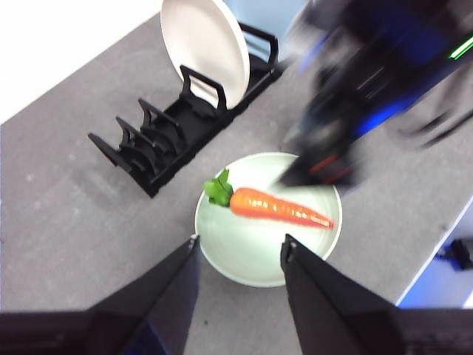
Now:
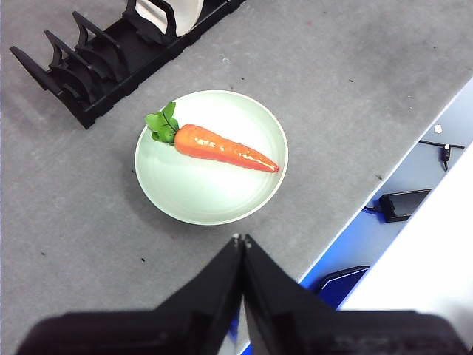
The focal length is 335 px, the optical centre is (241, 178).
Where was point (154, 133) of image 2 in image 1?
[211, 198]
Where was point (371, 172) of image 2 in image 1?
[433, 223]
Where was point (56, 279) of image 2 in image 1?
hidden
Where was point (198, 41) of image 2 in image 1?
[246, 109]
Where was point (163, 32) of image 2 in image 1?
[215, 106]
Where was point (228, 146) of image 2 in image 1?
[281, 206]
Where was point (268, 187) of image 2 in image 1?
[324, 244]
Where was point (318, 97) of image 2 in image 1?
[367, 150]
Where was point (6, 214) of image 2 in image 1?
[83, 282]
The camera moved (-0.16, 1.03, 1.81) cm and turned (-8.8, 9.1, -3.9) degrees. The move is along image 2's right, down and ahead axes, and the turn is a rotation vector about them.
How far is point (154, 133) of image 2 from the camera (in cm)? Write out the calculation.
Same point in image 1: (211, 198)
Lens distortion: small
Corrected for the turn = (211, 198) rotated by (8.8, -9.1, 3.9) degrees = (156, 142)
Shift in y = 142 − 133 = 9 px, too small to triangulate
Depth by eye ≈ 46.5 cm
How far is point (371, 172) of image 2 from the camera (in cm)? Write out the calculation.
Same point in image 1: (433, 223)
Lens distortion: small
Corrected for the turn = (433, 223) rotated by (8.8, -9.1, 3.9) degrees = (365, 180)
Shift in y = 180 − 172 = 8 px, too small to triangulate
Depth by eye ≈ 45.4 cm
